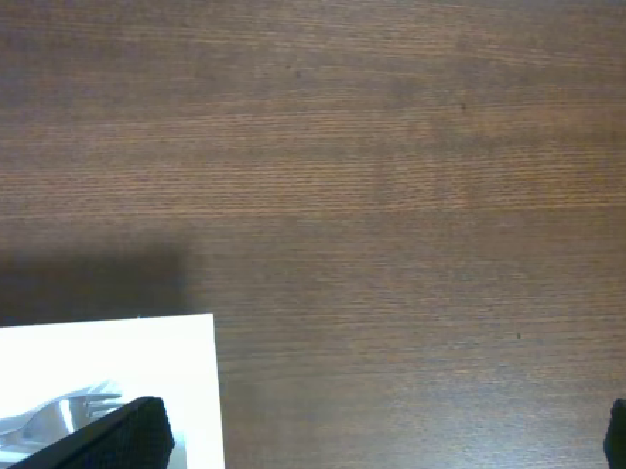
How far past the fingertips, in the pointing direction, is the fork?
126 mm
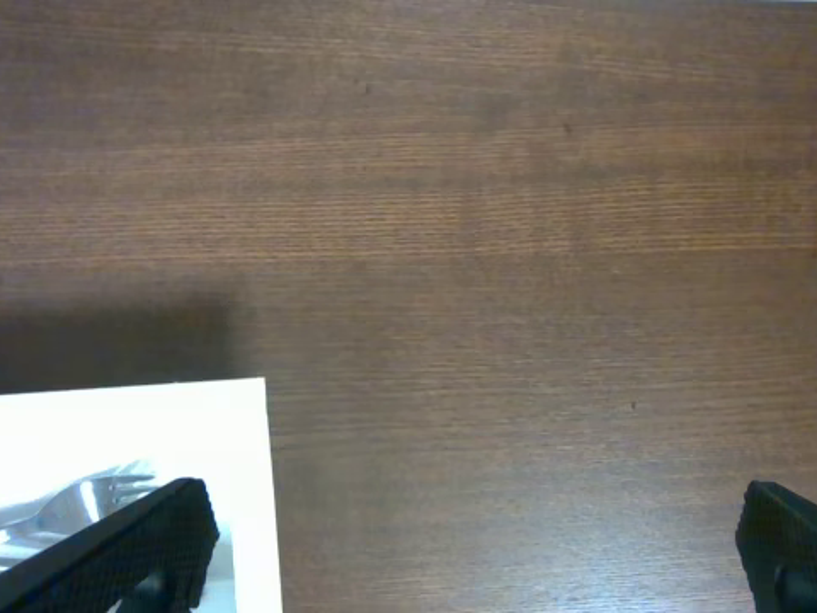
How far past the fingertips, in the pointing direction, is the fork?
133 mm
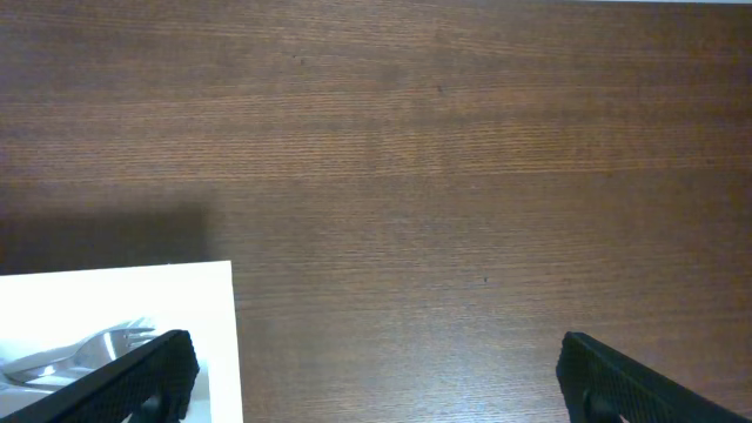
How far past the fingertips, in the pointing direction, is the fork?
125 mm
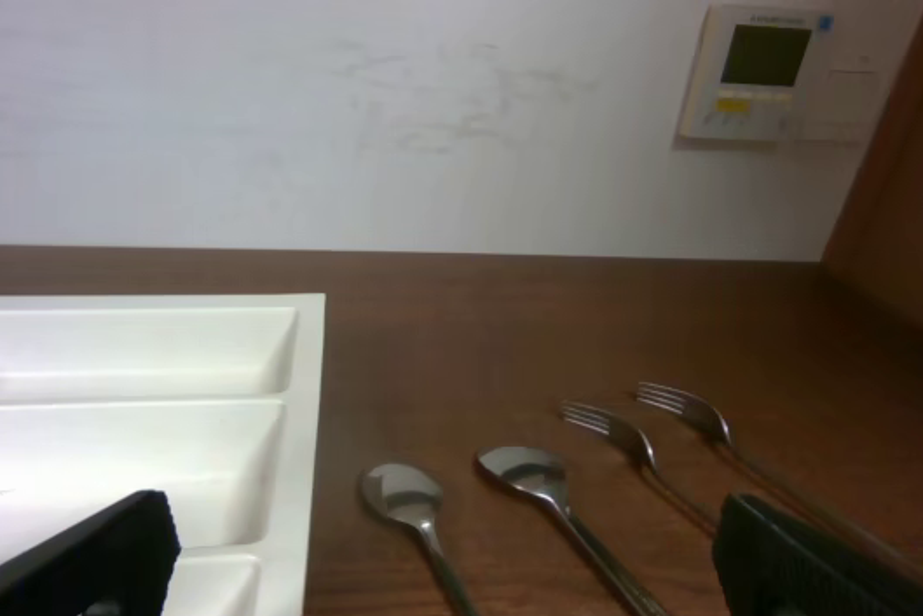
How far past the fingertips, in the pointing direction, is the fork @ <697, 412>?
265 mm
